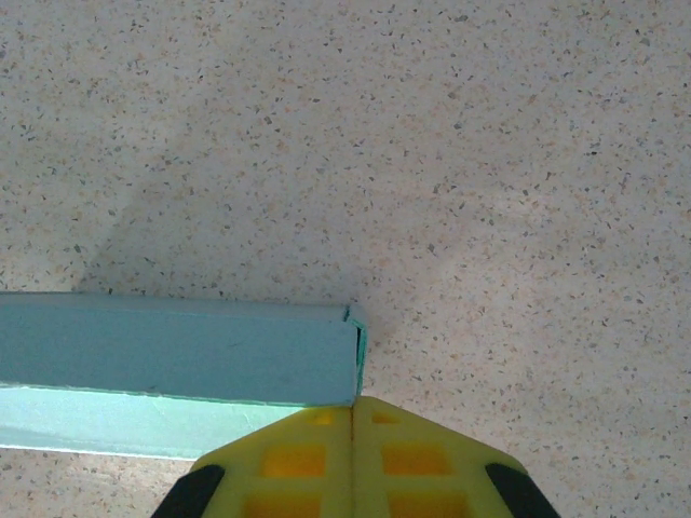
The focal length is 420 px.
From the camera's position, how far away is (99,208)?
0.746 ft

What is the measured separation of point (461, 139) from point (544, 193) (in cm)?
5.3

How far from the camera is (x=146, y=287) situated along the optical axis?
0.22m

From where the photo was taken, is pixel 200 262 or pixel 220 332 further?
pixel 200 262

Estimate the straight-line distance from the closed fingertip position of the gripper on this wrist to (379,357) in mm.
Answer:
129

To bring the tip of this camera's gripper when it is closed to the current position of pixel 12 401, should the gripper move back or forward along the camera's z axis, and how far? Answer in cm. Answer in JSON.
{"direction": "forward", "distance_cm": 2.8}

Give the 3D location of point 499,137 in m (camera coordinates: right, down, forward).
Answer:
(0.082, -0.068, 0.227)

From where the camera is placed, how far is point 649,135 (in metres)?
0.23

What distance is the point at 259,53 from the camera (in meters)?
0.23

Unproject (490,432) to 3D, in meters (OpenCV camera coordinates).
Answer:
(0.074, 0.088, 0.218)

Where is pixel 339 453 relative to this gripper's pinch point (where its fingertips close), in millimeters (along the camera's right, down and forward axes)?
(-3, -4, -26)

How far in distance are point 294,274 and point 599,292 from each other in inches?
6.38

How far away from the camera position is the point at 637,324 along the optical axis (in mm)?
221

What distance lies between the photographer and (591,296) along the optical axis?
8.73 inches

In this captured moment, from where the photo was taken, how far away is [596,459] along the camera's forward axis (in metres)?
0.22

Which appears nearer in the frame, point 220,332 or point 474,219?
point 220,332

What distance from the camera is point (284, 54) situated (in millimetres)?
231

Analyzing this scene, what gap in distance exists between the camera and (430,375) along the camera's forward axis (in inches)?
8.67

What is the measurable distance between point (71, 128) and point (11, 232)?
65mm

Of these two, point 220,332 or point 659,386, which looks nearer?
point 220,332

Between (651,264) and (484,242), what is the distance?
0.295ft

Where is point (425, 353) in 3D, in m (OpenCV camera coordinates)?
(0.041, 0.047, 0.221)

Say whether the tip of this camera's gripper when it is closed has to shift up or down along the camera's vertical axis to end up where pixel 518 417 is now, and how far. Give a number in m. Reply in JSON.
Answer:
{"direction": "down", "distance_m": 0.045}

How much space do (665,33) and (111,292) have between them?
1.090 ft

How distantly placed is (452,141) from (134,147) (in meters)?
0.17
